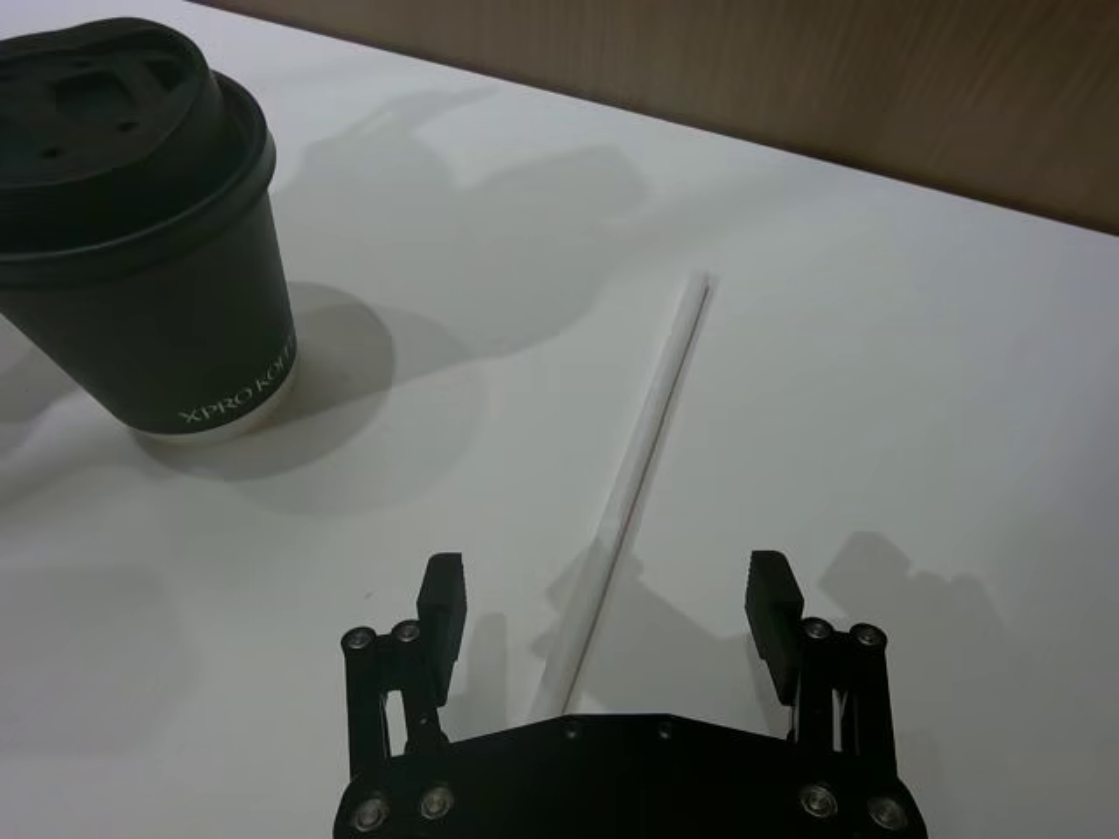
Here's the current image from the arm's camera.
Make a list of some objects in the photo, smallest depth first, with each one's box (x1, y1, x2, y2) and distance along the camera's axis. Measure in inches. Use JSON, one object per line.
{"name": "black coffee cup", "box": [0, 19, 297, 442], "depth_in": 6.2}
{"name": "white paper straw", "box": [530, 274, 712, 722], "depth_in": 8.0}

